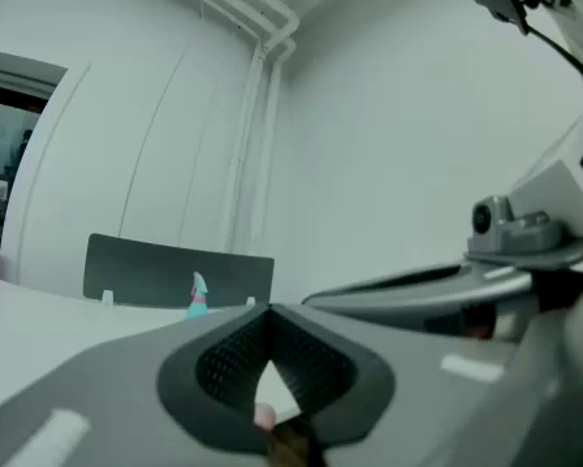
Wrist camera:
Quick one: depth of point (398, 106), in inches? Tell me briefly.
Measured from the camera, point (398, 106) is 36.1 in away.
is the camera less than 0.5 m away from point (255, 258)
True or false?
false
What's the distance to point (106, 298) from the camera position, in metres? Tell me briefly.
Relative to the camera, point (106, 298) sits at a depth of 0.507 m.
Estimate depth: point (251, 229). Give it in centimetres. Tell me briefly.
Along the camera's viewing axis, point (251, 229) is 122.7 cm out.
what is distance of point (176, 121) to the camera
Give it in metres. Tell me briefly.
The range from the camera to point (176, 121) is 0.945 m.
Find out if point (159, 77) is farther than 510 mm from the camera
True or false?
true
